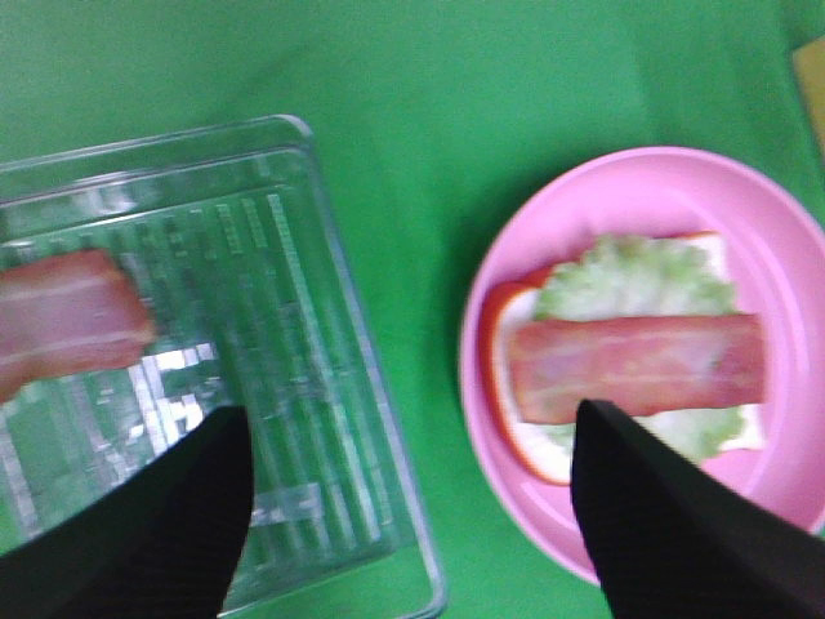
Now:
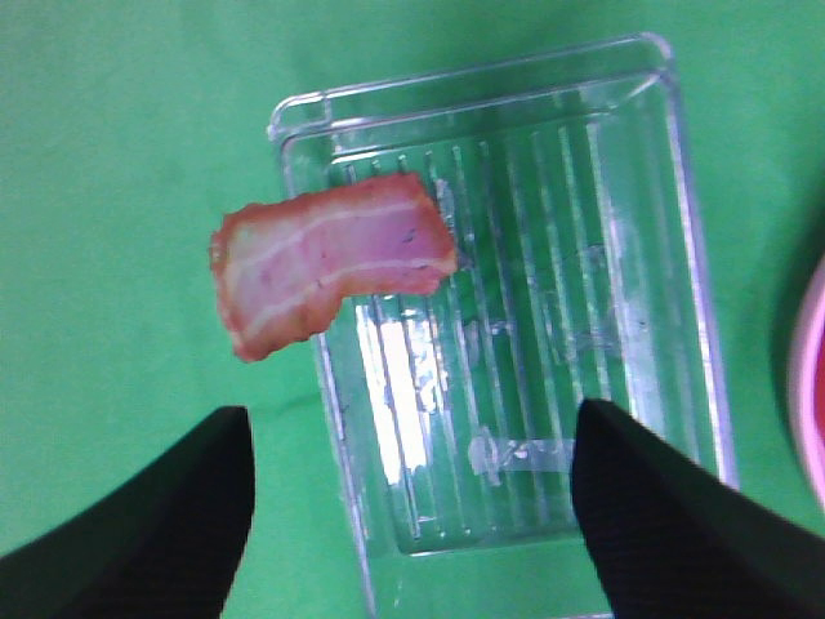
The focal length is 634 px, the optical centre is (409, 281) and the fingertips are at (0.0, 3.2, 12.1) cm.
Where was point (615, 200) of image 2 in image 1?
[303, 261]
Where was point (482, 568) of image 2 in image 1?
out of view
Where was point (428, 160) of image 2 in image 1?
[115, 236]
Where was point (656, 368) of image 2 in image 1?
[362, 407]
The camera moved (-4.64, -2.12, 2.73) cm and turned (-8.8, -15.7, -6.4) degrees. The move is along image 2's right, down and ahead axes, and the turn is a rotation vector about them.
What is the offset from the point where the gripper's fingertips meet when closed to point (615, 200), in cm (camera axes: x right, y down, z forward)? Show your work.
Match in image 1: (303, 261)
Lens distortion: small
Corrected for the turn = (303, 261) rotated by (8.8, 15.7, 6.4) degrees = (486, 160)
Parallax in x = 486 − 615 = -129 px
Pixels from centre = 486 − 409 = 77 px
Depth = (focal length × move right − pixels from centre × move ahead) / parallax = (634 × (-4.64) − 77 × 2.73) / (-129) = (-2941.76 − 210.21) / (-129) = -3151.97 / (-129) = 24.4 cm
Right of the camera = (x − centre x) × depth / focal length = (615 − 409) × 24.4 / 634 = 7.9 cm
Down from the camera = (y − centre y) × depth / focal length = (200 − 281) × 24.4 / 634 = -3.1 cm
From the fingertips = (right, down, depth) − fingertips = (7.9, -3.1, 24.4) − (0.0, 3.2, 12.1) = (7.9, -6.3, 12.3) cm
Would closing now pinch that exact spot? no
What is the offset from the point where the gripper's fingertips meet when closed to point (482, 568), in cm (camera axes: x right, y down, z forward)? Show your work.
Match in image 1: out of view, so can't triangulate
Depth by eye ≈ 27.1 cm
Right of the camera ≈ 3.1 cm
Down from the camera ≈ 12.1 cm
From the fingertips = (right, down, depth) − fingertips = (3.1, 12.1, 27.1) − (0.0, 3.2, 12.1) = (3.1, 8.9, 15.0) cm
Would closing now pinch that exact spot? no
